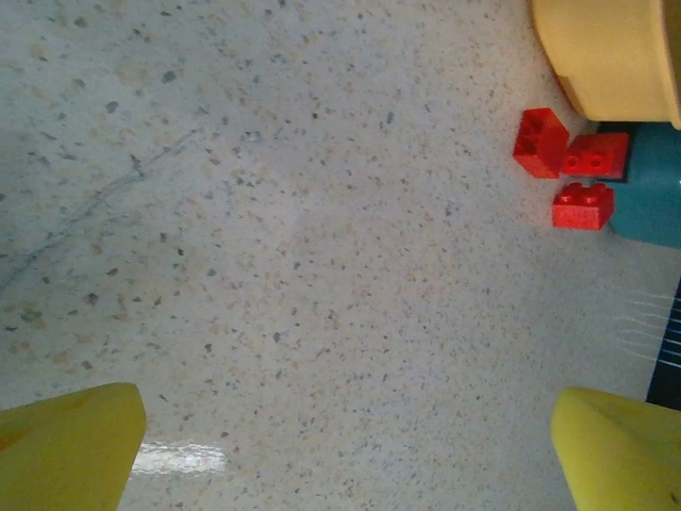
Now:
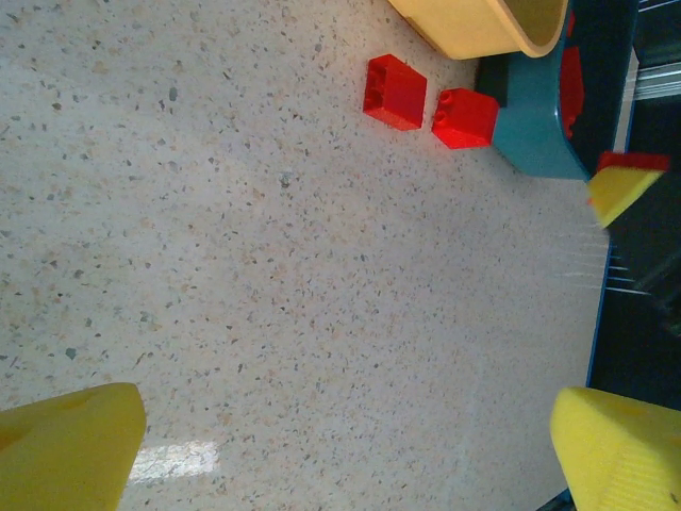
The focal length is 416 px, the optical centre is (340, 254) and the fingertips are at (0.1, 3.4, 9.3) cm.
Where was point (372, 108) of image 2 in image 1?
[523, 154]
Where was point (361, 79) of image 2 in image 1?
[516, 126]
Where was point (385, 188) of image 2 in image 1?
[515, 230]
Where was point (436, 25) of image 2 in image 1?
[590, 86]
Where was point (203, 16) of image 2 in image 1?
[422, 54]
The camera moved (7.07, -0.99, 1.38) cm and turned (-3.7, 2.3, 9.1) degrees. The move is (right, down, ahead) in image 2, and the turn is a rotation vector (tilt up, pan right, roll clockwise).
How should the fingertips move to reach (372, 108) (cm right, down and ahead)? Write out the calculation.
In image 1: (523, 154)
Lens distortion: small
With the camera's turn undone = (523, 154) rotated by (3.7, -2.3, -9.1) degrees = (487, 100)
Shift in x = 487 - 372 = 115 px
Pixels from centre = 487 - 340 = 147 px
Depth = (focal length * move right - pixels from centre * move ahead) / shift = (416 * 7.07 - 147 * 1.38) / 115 = (2941.12 - 202.86) / 115 = 2738.26 / 115 = 23.8 cm
Right of the camera = (x - centre x) * depth / focal length = (372 - 340) * 23.8 / 416 = 1.8 cm
Down from the camera = (y - centre y) * depth / focal length = (108 - 254) * 23.8 / 416 = -8.4 cm
From the fingertips = (right, down, depth) - fingertips = (1.8, -8.4, 23.8) - (0.1, 3.4, 9.3) = (1.7, -11.8, 14.5) cm
Between the fingers? no
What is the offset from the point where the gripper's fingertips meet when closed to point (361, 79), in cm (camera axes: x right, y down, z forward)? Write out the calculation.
In image 1: (516, 126)
Lens distortion: small
With the camera's turn undone = (516, 126) rotated by (3.7, -2.3, -9.1) degrees = (476, 73)
Shift in x = 476 - 361 = 115 px
Pixels from centre = 476 - 340 = 136 px
Depth = (focal length * move right - pixels from centre * move ahead) / shift = (416 * 7.07 - 136 * 1.38) / 115 = (2941.12 - 187.68) / 115 = 2753.44 / 115 = 23.9 cm
Right of the camera = (x - centre x) * depth / focal length = (361 - 340) * 23.9 / 416 = 1.2 cm
Down from the camera = (y - centre y) * depth / focal length = (79 - 254) * 23.9 / 416 = -10.1 cm
From the fingertips = (right, down, depth) - fingertips = (1.2, -10.1, 23.9) - (0.1, 3.4, 9.3) = (1.1, -13.5, 14.6) cm
Between the fingers? no
